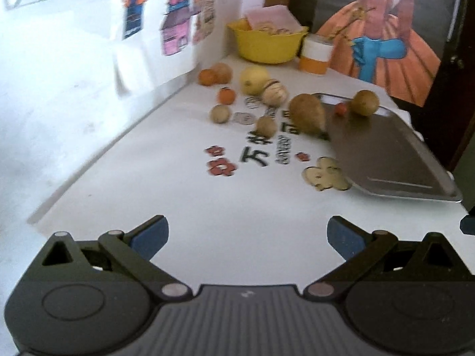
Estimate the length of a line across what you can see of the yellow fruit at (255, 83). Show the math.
Physical span ≈ 5.5 cm
Endpoints: (255, 65), (255, 95)
Span in the image = 95 - 65 = 30 px
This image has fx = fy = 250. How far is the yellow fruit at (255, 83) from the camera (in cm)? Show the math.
Distance from the camera = focal length · physical span / span in the image = 250 · 5.5 / 30 = 45.8 cm
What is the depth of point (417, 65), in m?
0.833
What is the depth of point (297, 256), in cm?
19.1
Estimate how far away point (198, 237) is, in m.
0.193
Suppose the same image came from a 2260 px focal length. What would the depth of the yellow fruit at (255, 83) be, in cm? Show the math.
Distance from the camera = focal length · physical span / span in the image = 2260 · 5.5 / 30 = 414.3 cm
